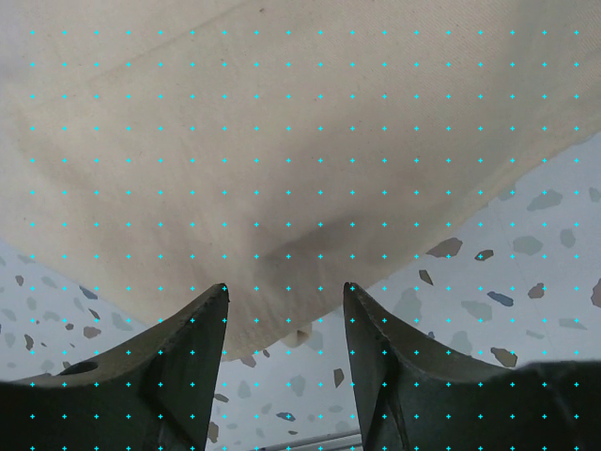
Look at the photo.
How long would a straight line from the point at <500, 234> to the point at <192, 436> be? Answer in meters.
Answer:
roughly 0.187 m
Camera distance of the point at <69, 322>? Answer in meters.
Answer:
roughly 0.319 m
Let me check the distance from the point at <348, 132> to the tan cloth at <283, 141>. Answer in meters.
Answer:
roughly 0.029 m
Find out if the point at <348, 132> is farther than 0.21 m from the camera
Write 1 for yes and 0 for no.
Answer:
0
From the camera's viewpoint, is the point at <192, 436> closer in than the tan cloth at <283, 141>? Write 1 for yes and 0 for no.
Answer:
1
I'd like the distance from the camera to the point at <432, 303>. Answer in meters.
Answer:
roughly 0.232 m
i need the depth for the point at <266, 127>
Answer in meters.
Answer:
roughly 0.163 m
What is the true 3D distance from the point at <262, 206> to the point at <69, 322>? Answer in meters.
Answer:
roughly 0.254 m
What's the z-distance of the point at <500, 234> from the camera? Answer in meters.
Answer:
roughly 0.208 m
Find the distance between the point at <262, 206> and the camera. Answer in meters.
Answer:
roughly 0.175 m
